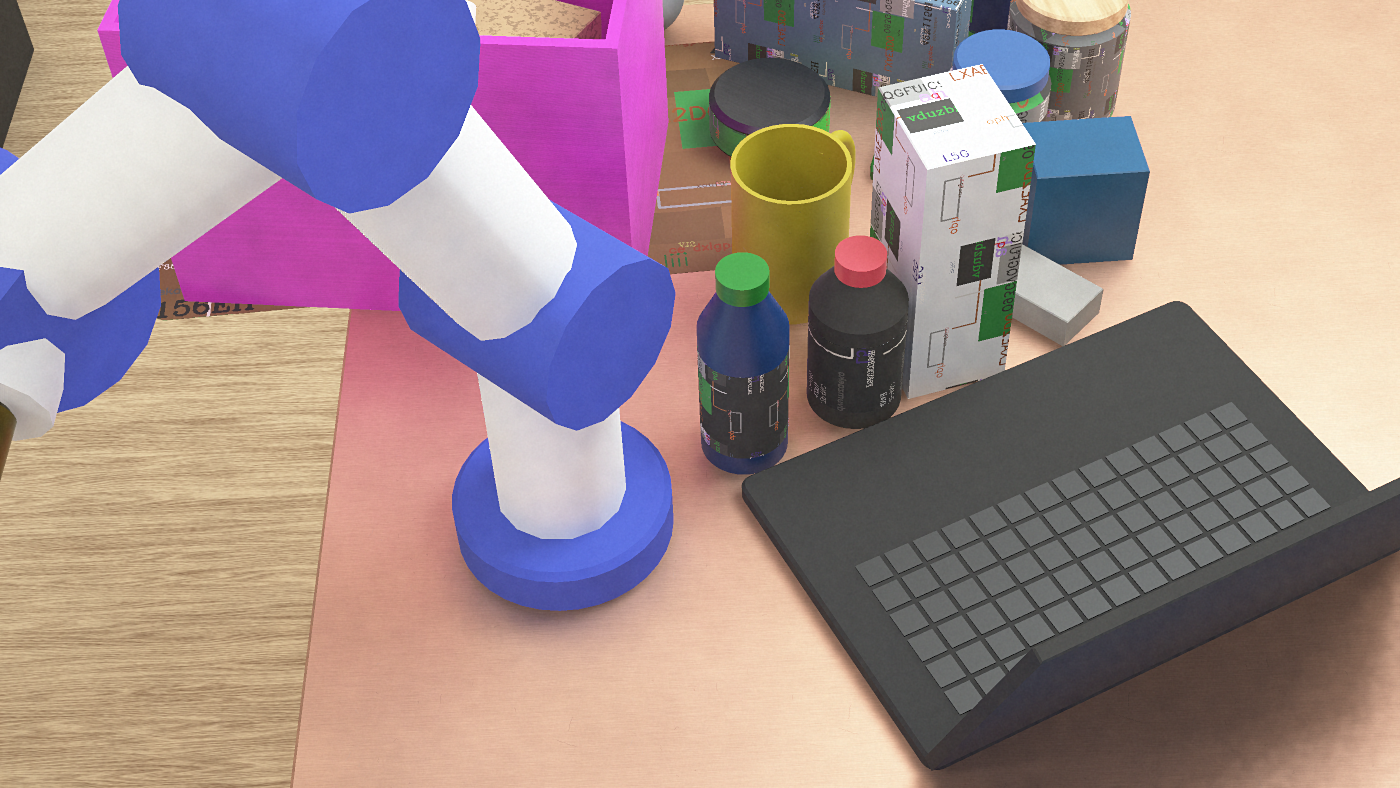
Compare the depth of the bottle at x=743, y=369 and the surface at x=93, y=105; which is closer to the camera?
The surface at x=93, y=105.
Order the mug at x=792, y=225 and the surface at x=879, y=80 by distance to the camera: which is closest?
The mug at x=792, y=225.
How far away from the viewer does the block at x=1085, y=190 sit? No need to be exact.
120 cm.
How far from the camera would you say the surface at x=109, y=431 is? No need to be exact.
209 cm.
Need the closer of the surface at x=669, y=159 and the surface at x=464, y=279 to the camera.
The surface at x=464, y=279.
